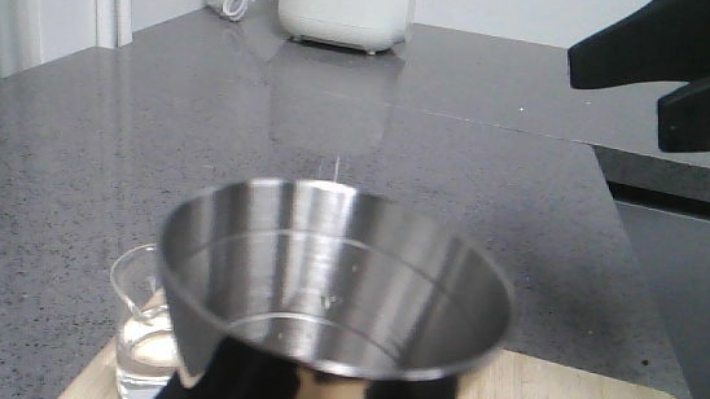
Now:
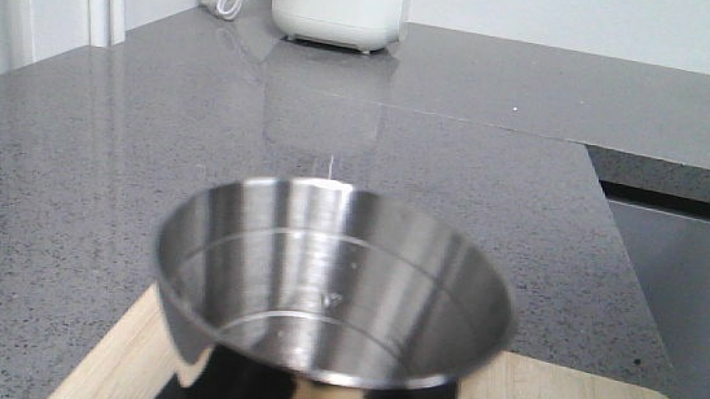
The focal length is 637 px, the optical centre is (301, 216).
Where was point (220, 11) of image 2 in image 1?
[227, 12]
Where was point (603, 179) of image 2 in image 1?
[610, 180]
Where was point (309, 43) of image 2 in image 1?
[314, 44]
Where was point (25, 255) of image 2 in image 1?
[35, 256]
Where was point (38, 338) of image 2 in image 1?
[48, 338]
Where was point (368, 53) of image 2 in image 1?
[374, 54]
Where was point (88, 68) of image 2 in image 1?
[96, 69]
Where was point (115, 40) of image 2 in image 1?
[123, 41]
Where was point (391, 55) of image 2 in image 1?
[397, 55]
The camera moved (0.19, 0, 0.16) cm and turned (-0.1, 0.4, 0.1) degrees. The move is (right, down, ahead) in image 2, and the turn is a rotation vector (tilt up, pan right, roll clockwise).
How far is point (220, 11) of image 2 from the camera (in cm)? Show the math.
Same point in image 1: (227, 12)
Lens distortion: small
Corrected for the turn = (227, 12) rotated by (0.1, -0.4, -0.1) degrees = (222, 11)
Shift in x = 222 - 220 = 2 px, too small to triangulate
Depth ~ 107.8 cm
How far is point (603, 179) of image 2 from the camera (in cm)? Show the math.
Same point in image 1: (610, 180)
Lens distortion: small
Corrected for the turn = (610, 180) rotated by (0.1, -0.4, -0.1) degrees = (604, 178)
Shift in x = 604 - 603 = 1 px, too small to triangulate
Depth ~ 74.5 cm
